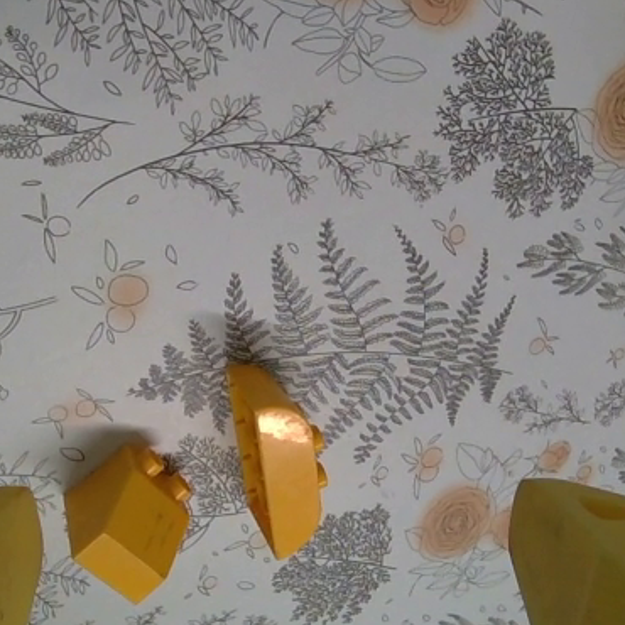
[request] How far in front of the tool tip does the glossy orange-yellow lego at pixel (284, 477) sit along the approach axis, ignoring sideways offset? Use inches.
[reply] 3.8 inches
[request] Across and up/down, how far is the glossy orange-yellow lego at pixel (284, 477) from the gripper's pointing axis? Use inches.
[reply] 0.2 inches right, 3.4 inches down
